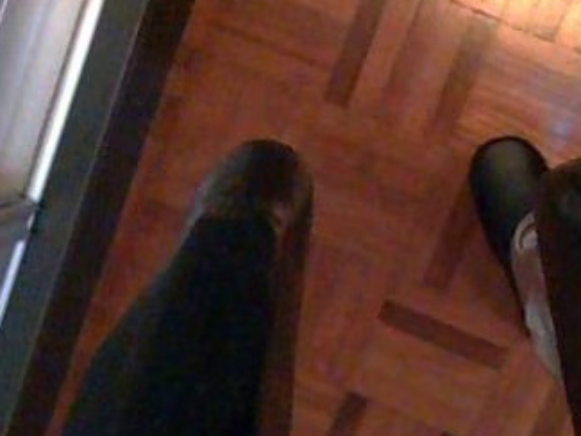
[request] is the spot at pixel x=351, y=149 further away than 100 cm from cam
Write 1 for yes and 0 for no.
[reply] 0
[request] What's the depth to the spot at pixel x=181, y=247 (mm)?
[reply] 74 mm.
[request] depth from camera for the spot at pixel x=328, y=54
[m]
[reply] 0.636 m.
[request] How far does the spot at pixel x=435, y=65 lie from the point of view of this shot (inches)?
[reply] 24.4 in.
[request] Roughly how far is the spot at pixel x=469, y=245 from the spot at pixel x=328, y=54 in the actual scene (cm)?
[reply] 21.1 cm.
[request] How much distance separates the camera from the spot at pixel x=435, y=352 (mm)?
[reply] 673 mm.
